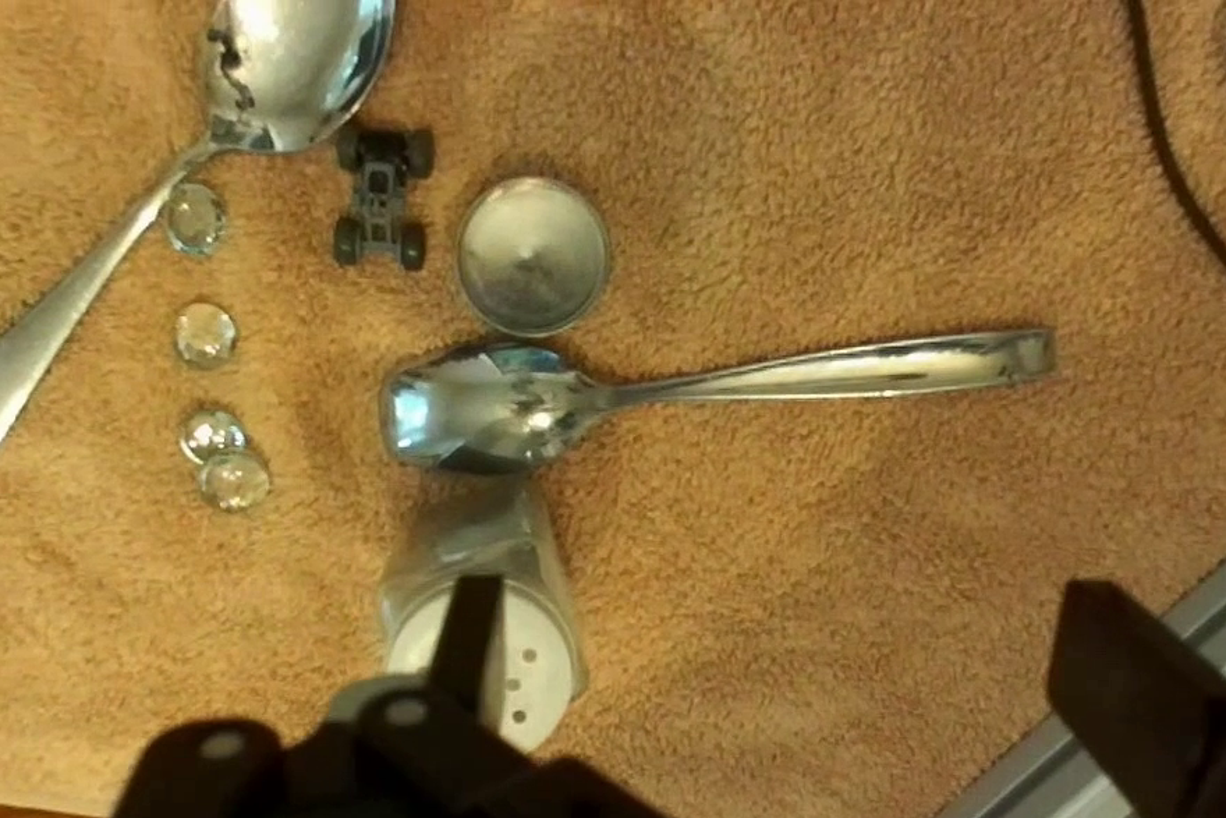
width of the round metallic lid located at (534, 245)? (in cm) About 4.4 cm.
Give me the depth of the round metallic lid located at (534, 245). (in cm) It's 29.3 cm away.
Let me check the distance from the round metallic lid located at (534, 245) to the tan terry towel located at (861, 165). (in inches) Roughly 3.9 in.
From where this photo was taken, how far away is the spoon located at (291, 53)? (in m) Maybe 0.257 m.
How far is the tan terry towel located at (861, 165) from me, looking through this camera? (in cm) Roughly 29.9 cm.
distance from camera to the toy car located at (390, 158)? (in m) That's 0.277 m.
